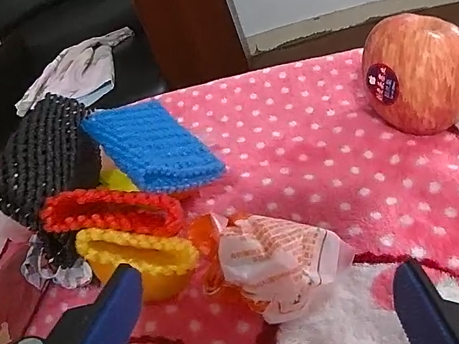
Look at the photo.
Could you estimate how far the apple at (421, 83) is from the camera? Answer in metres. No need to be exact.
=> That's 0.22 m.
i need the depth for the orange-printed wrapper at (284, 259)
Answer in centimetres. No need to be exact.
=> Roughly 16 cm.
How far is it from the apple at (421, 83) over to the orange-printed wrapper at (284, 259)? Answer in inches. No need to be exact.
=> I get 5 in.
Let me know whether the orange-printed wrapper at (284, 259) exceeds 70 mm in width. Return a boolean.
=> False
